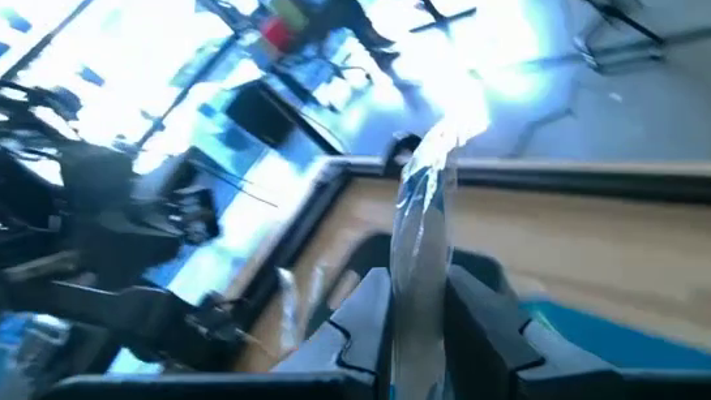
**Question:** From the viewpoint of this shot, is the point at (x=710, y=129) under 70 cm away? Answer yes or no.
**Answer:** No

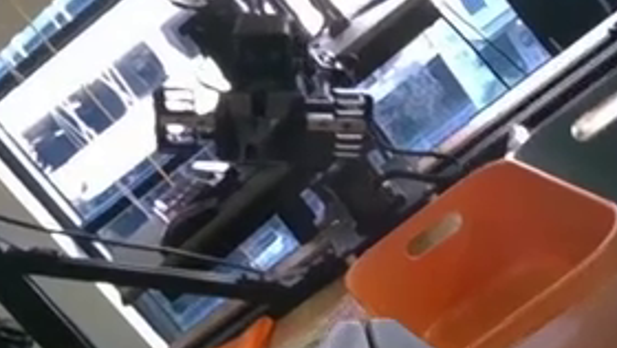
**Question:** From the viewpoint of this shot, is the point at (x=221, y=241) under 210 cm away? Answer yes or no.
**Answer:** Yes

